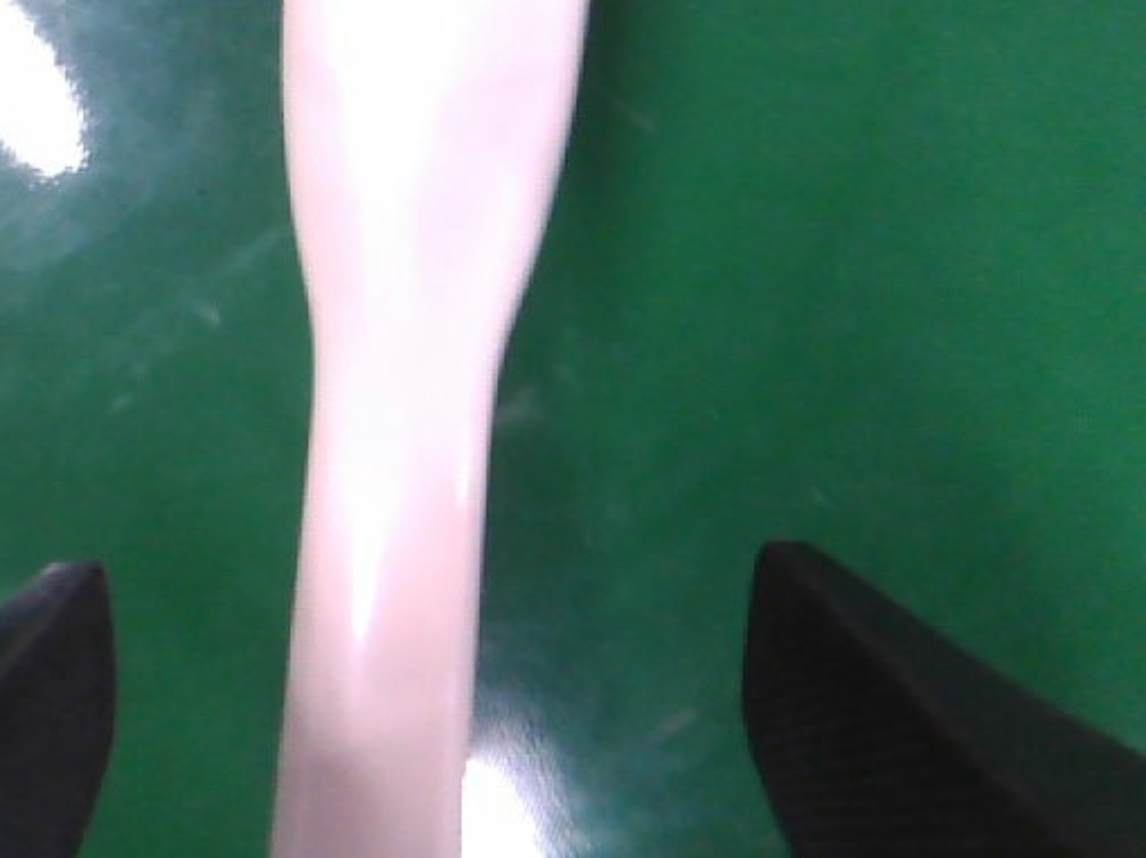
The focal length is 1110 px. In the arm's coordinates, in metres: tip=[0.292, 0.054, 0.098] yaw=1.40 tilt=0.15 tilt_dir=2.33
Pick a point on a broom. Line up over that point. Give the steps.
Broom: at (404, 413)
Spot straight below the gripper: (408, 534)
Offset right in the picture ≈ -0.001 m
Offset up in the picture ≈ 0.015 m
Picture right, in the arm's axes = (cos(yaw), sin(yaw)) = (cos(1.40), sin(1.40)) = (0.170, 0.985)
Picture up, in the arm's axes = (-sin(yaw), cos(yaw)) = (-0.985, 0.170)
Move = offset right × picture right + offset up × picture up = -0.001 × (0.170, 0.985) + 0.015 × (-0.985, 0.170) = (-0.015, 0.002) m
New position = tip + move = (0.292, 0.054) + (-0.015, 0.002) = (0.277, 0.056) m
Length of the move = √((-0.015)² + 0.002²) = 0.015 m
Lined up already (within 0.02 m)? 0.015 < 0.02, so yes
